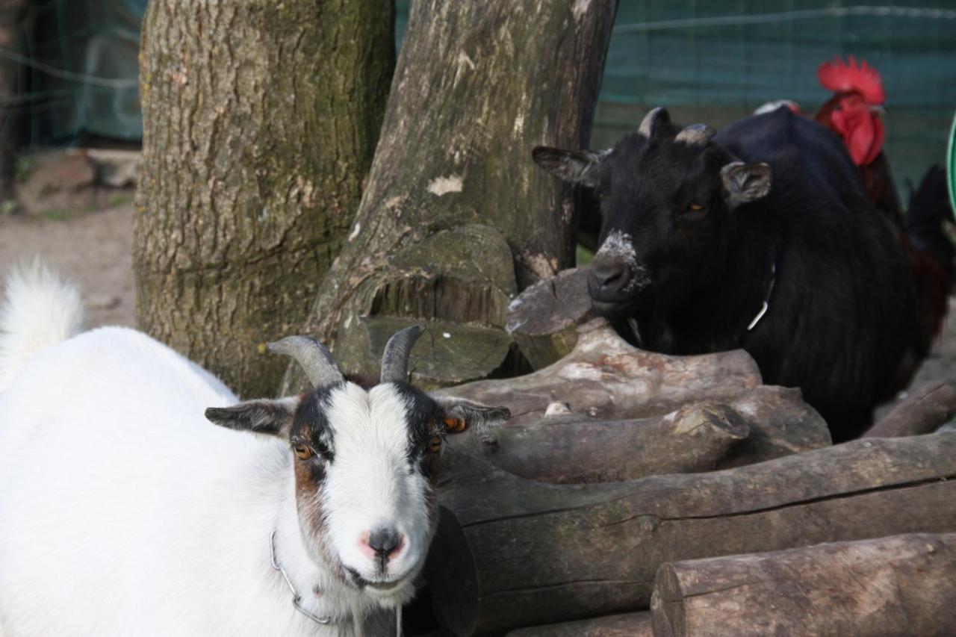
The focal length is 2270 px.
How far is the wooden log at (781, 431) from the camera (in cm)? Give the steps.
Edge pixels: (716, 466), (831, 440)
Real size ~ 38.0 cm
Size in pixels = sqrt((831 - 716)**2 + (466 - 440)**2) = 118 px
Distance from the camera = focal length * real size / size in pixels = 2270 * 38.0 / 118 = 731.0 cm
